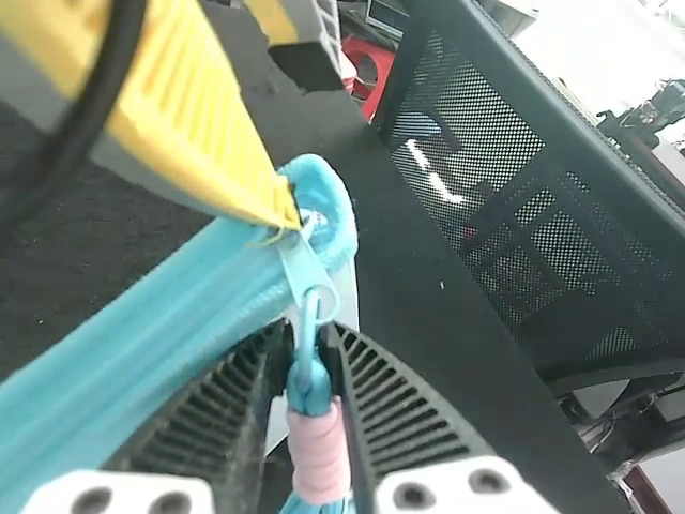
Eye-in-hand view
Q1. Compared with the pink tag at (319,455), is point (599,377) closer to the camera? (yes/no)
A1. no

